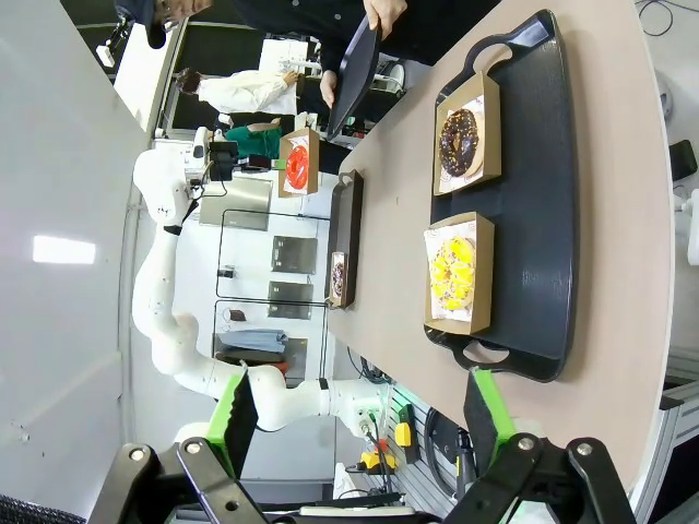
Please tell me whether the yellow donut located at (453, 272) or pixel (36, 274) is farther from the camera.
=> Pixel (36, 274).
